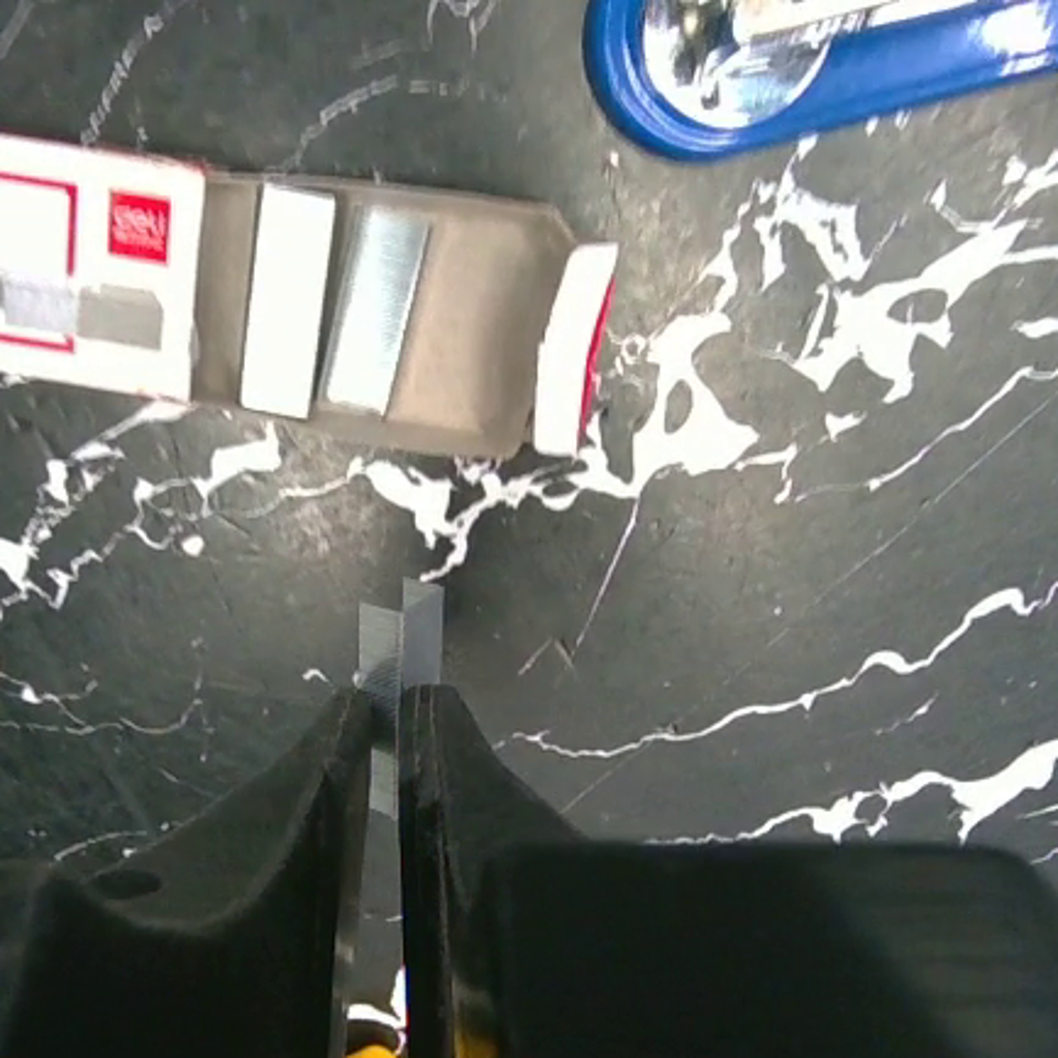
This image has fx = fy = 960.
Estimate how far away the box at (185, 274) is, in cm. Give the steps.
Physical size ≈ 3.6 cm
Endpoints: (168, 399), (201, 169)
Apparent size = √((201 - 168)² + (399 - 169)²) = 232 px
Depth = focal length × physical size / apparent size = 960 × 3.6 / 232 = 14.9 cm
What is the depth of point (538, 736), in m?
0.197
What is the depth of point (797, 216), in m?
0.158
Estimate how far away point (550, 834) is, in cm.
8.8
